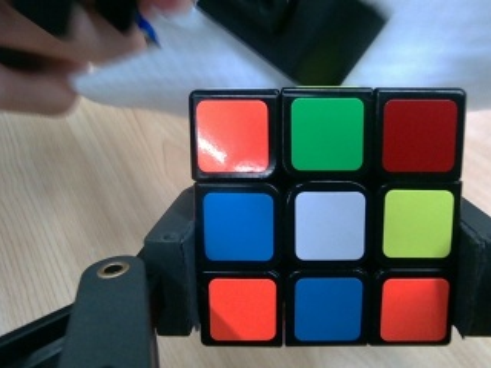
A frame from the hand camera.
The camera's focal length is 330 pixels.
the scrambled plastic colour-tiled puzzle cube how wide
A rough figure will do.
59 mm.
